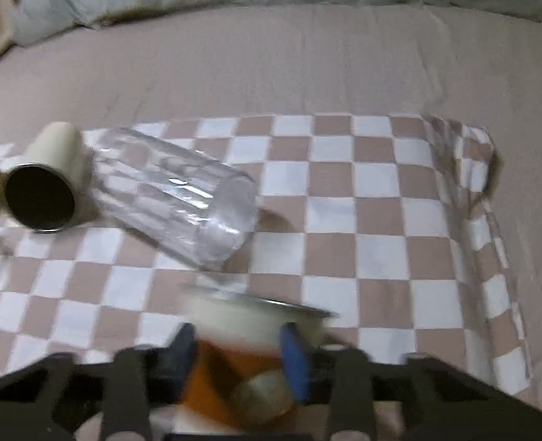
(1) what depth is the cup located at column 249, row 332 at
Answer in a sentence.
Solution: It's 14 cm away.
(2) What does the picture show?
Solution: A dark gripper reaches toward a pale and orange container on a brown and white checked cloth, with a clear tumbler and a pale cup lying nearby.
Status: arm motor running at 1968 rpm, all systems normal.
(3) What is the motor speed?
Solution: The arm motor is running at 1968 rpm.
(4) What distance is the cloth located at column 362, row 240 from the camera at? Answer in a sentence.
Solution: The depth is 29 cm.
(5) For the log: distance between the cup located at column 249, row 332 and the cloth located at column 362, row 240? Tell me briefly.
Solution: Approximately 18 cm.
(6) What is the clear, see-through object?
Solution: It is a transparent tumbler lying on its side.
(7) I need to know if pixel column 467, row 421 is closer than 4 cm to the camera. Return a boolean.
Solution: false
